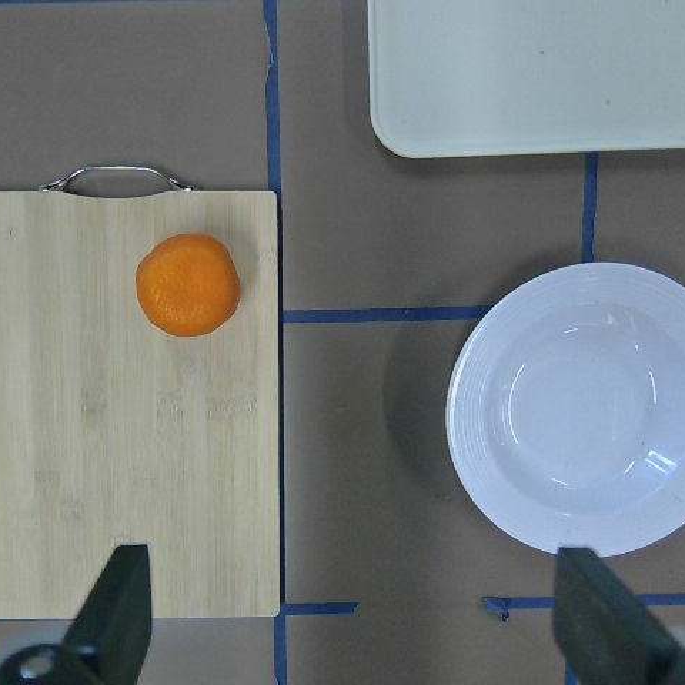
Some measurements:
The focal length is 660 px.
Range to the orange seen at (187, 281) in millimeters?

around 431 millimetres

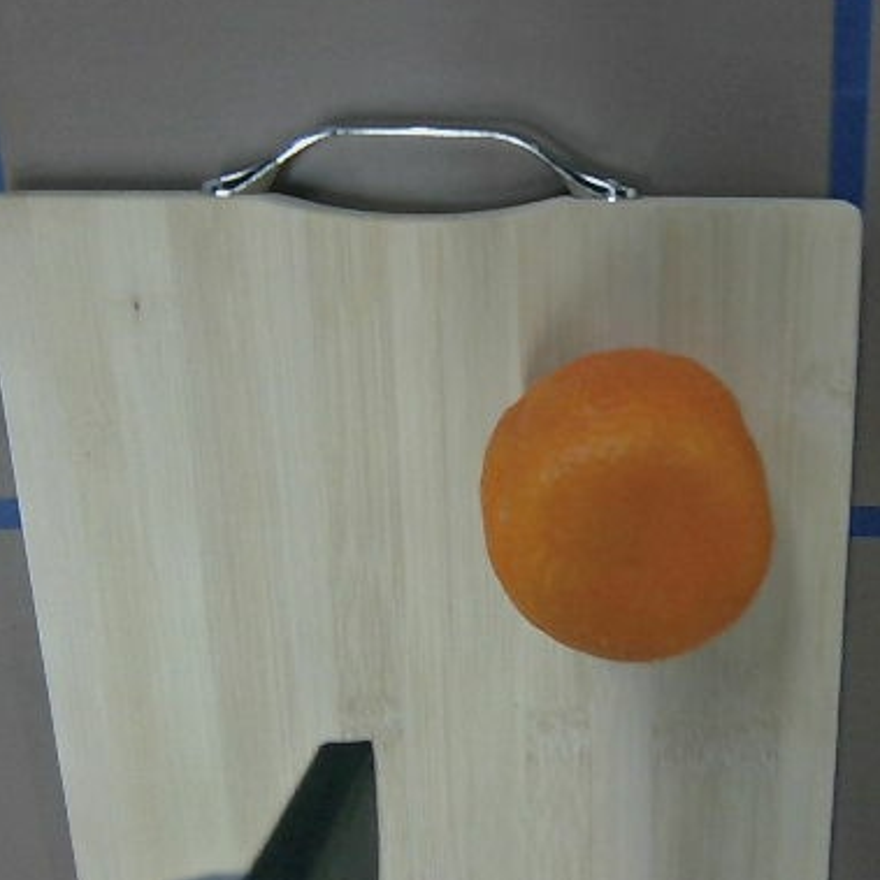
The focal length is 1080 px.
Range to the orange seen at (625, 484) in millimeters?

around 236 millimetres

